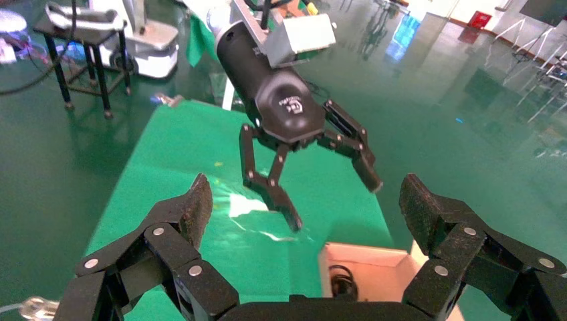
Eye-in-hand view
Let me know the depth of the box seen at (384,265). Round it.
Answer:
The box seen at (384,265) sits about 0.6 m away.
How far off is the spot at (87,112) from whoever took this picture? Round it.
Answer:
About 1.7 m.
How far is the spot at (13,122) away from the box seen at (384,265)? Round it.
Answer:
The distance is about 1.9 m.
How far is the spot at (55,19) from where the picture was taken? Round it.
Answer:
Estimated at 1.3 m.
Can you tell me which is farther away, the spot at (143,54) or the spot at (13,122)?
Answer:
The spot at (143,54) sits farther back.
Could you figure out which of the spot at (89,27) and the spot at (392,255) is farther away?
Answer:
My answer is the spot at (89,27).
Distance of the spot at (196,134) from camera < 0.5 m?
Answer:
no
Distance, the spot at (143,54) to the spot at (89,27)? Round it.
Answer:
Just about 0.6 m.
